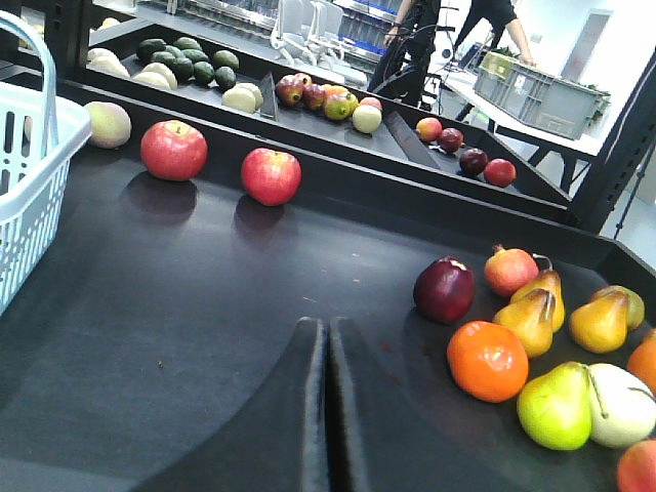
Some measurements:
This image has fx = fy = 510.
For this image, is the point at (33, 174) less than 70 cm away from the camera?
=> yes
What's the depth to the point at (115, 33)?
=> 127.6 cm
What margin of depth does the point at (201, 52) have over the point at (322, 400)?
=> 139.4 cm
